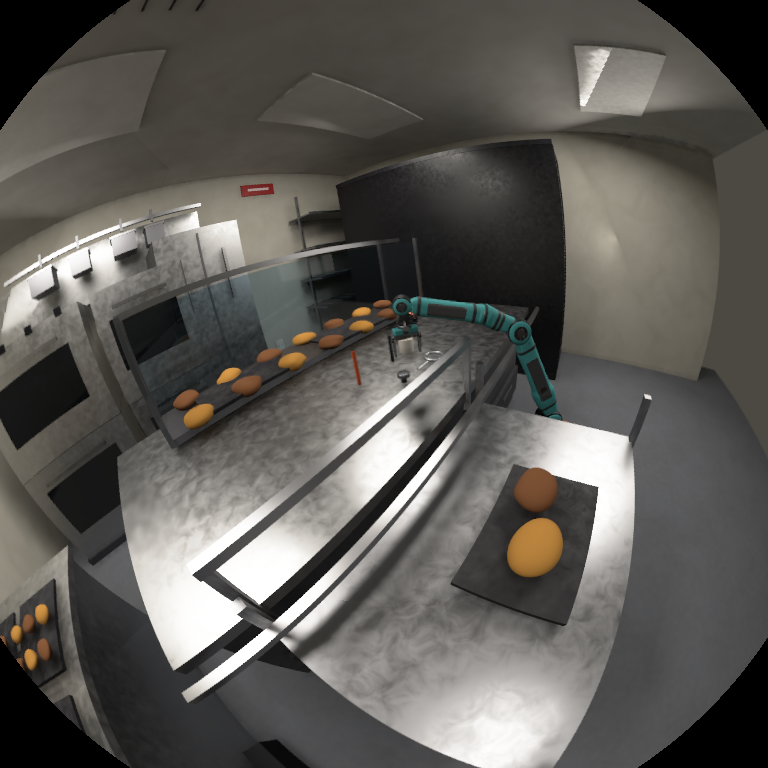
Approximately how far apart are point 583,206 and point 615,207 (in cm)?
45.0

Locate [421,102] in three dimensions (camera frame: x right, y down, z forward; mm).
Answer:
(371, -2784, 1710)

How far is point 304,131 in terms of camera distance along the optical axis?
2052 mm

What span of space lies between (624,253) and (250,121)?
14.479ft

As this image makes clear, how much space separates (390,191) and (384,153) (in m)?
1.105

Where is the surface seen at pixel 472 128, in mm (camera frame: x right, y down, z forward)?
(1122, -3239, 2325)

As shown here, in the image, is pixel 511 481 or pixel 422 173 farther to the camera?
pixel 422 173

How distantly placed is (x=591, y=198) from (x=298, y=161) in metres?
3.987

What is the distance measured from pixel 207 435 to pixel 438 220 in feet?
10.300

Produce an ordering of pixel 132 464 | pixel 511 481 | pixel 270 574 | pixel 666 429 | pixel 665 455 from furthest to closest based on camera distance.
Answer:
pixel 666 429 > pixel 665 455 > pixel 132 464 > pixel 511 481 > pixel 270 574

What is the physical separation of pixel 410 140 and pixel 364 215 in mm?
1333

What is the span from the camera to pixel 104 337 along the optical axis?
1.325 meters

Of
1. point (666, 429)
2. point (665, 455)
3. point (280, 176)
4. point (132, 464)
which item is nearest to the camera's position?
point (132, 464)

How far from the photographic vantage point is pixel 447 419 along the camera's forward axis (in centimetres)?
109.5

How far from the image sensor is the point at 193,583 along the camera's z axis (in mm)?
501

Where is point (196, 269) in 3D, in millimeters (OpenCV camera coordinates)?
(-1648, -1007, 1906)

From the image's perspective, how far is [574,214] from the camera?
249.2cm

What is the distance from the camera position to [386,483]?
0.814 meters

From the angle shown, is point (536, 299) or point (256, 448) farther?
point (536, 299)

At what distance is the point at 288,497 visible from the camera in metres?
0.499

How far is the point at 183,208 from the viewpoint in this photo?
2.003 m

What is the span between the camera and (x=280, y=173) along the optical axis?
3.235 metres

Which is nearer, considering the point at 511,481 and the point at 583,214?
the point at 511,481
